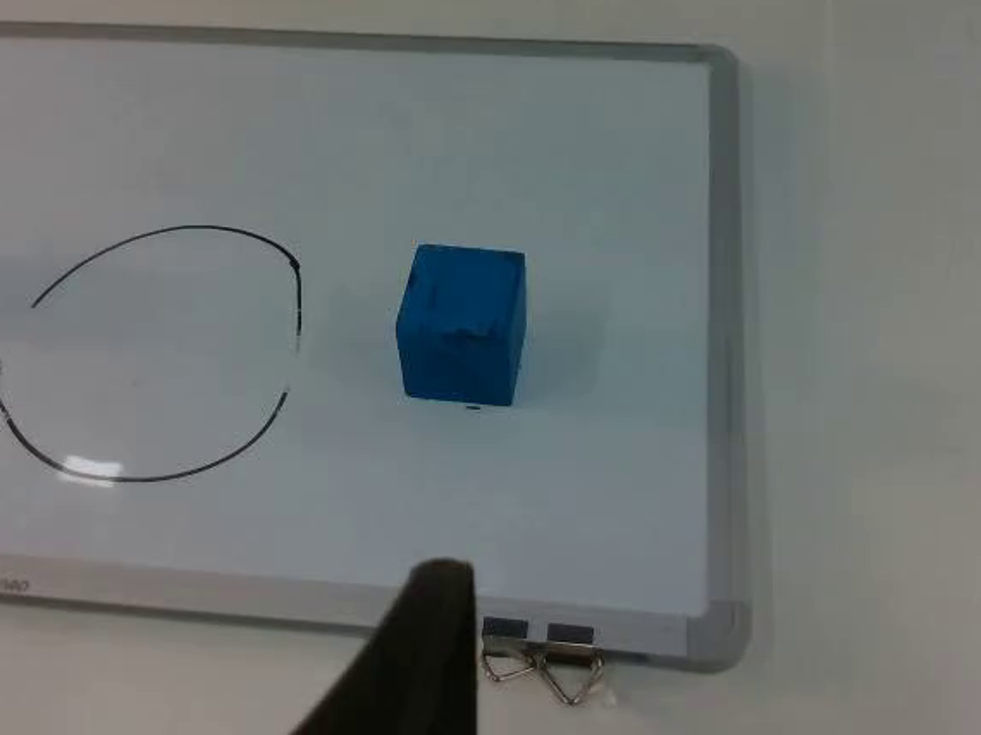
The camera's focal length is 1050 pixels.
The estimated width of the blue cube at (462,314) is 2.2 inches.
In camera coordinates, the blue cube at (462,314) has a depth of 17.1 inches.
